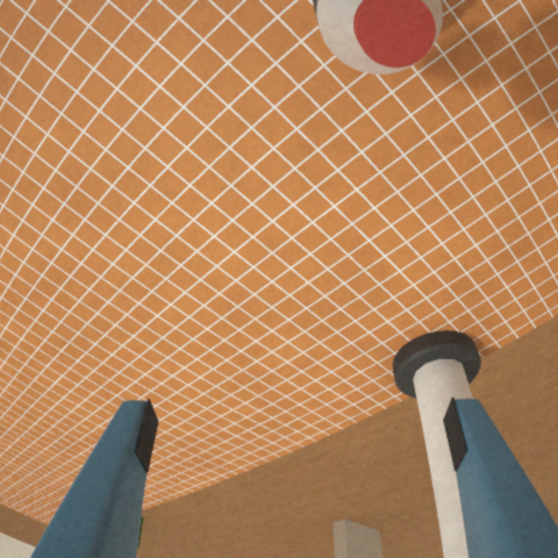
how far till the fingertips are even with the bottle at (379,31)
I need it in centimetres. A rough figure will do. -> I'd say 12 centimetres.
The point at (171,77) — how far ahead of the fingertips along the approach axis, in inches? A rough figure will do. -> It's 9 inches.
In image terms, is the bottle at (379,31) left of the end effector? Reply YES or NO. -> NO.
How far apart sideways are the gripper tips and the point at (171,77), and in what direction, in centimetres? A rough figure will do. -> Maybe 8 centimetres left.
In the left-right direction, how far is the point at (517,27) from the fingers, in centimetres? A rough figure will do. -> Maybe 14 centimetres right.
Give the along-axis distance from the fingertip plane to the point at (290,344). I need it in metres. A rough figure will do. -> Looks like 0.24 metres.
